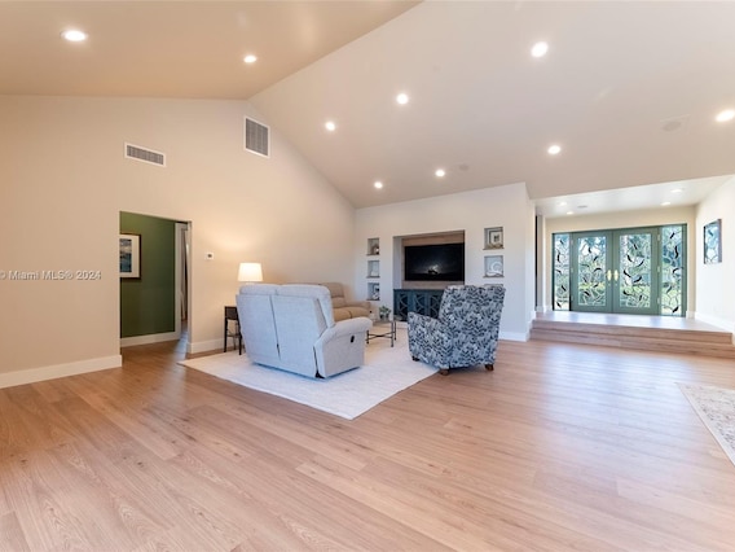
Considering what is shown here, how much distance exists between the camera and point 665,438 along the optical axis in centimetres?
255

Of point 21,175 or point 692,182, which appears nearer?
point 21,175

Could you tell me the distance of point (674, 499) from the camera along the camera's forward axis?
1.85m

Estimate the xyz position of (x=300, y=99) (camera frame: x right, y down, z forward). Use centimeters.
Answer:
(-110, -287, 545)

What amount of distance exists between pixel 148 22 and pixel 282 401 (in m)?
3.41

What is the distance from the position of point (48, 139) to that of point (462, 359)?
5383 millimetres

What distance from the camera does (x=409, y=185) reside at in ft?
23.6

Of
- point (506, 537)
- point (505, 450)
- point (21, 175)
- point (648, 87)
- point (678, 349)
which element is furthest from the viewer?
point (678, 349)

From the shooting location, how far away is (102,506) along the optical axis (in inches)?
64.6

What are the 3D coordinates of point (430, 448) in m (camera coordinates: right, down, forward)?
(0.42, 1.17, 2.32)

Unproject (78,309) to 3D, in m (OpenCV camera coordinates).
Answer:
(-3.46, 0.39, 3.85)

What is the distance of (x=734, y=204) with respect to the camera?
217 inches

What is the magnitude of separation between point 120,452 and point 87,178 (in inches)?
134

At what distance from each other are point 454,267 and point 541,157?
109 inches

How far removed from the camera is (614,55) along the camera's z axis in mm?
3892

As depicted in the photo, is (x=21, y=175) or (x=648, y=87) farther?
(x=648, y=87)

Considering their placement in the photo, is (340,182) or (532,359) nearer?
(532,359)

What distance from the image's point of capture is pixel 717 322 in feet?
20.3

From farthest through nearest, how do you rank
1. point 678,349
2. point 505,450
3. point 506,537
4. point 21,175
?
point 678,349, point 21,175, point 505,450, point 506,537

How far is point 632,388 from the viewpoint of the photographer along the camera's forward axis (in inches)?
145

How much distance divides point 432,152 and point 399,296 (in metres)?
3.39

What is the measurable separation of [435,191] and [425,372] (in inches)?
170

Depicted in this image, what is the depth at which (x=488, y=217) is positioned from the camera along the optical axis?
676cm
